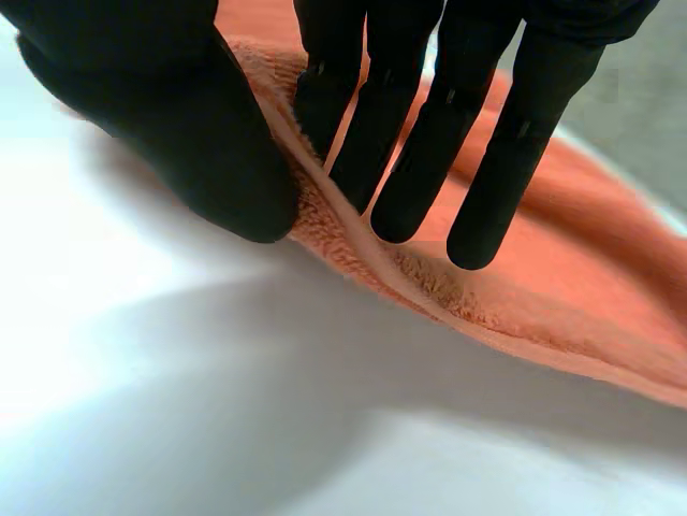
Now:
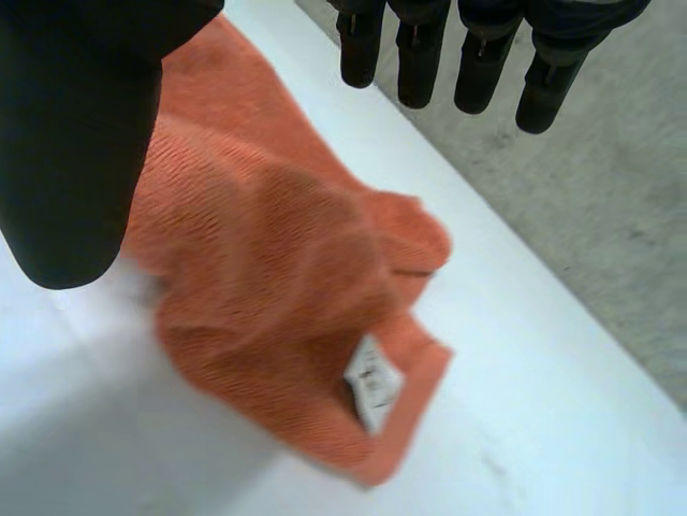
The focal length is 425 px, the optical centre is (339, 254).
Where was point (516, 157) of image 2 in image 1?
out of view
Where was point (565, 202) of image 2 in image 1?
out of view
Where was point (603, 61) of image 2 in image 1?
out of view
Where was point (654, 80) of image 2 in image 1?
out of view
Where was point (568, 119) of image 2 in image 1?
out of view
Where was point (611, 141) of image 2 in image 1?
out of view
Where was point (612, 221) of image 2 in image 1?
out of view
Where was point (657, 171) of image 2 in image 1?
out of view
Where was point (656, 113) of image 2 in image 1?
out of view
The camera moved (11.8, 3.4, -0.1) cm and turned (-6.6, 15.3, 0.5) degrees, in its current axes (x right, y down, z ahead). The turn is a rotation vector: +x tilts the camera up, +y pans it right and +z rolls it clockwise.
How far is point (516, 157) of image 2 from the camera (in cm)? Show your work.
In image 1: out of view, so can't triangulate
Estimated depth ~ 54.0 cm
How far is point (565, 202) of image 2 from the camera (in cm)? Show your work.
In image 1: out of view, so can't triangulate
Estimated depth ~ 51.3 cm
